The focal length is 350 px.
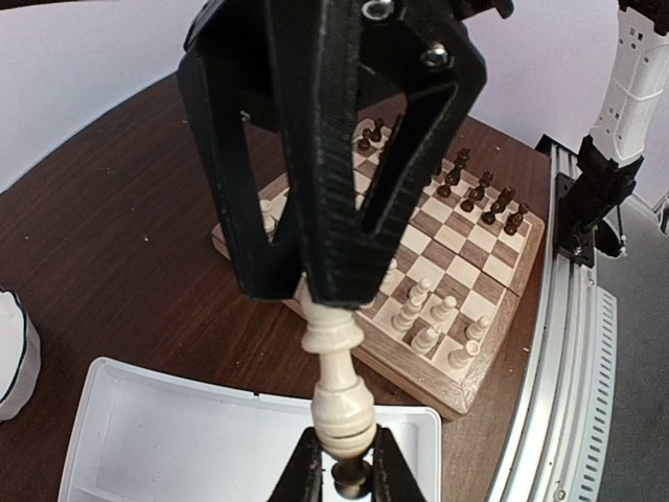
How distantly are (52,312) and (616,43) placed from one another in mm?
889

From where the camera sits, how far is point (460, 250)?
35.6 centimetres

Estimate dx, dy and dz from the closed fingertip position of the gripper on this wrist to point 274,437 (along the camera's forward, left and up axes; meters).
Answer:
(0.155, 0.055, -0.084)

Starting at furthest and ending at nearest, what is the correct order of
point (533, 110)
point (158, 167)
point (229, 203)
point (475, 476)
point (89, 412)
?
point (533, 110) > point (158, 167) > point (475, 476) > point (89, 412) > point (229, 203)

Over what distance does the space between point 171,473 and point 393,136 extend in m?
0.28

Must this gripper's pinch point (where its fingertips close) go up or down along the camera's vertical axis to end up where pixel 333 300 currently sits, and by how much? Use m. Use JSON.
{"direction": "up", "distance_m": 0.045}

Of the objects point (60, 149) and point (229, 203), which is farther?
point (60, 149)

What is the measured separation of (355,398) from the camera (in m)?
0.08

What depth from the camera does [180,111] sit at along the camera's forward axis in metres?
0.48

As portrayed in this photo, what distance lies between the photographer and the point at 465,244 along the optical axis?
0.36 meters

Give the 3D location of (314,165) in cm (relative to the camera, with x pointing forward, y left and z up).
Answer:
(6.4, 0.6, 1.8)

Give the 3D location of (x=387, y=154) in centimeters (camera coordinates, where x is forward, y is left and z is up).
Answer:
(8.6, -1.1, 2.7)

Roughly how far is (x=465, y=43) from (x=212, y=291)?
29.9cm

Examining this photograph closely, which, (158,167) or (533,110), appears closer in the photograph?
(158,167)

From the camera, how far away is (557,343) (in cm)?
33.6

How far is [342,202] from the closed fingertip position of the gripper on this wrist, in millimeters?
69

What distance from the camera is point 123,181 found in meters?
0.38

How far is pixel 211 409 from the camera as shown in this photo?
252 millimetres

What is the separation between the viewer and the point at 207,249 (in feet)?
1.13

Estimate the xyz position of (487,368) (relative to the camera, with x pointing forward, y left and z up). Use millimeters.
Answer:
(283, -126, -94)

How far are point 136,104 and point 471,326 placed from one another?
59.9 cm

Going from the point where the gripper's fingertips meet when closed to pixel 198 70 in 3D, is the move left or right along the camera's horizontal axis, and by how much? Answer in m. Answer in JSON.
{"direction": "left", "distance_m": 0.042}

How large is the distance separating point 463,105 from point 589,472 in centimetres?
36.7

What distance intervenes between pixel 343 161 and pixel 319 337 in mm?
38

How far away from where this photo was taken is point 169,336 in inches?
11.22

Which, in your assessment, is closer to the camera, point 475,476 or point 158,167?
point 475,476

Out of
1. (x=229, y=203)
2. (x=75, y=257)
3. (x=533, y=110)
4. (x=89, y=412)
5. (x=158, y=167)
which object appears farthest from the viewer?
(x=533, y=110)
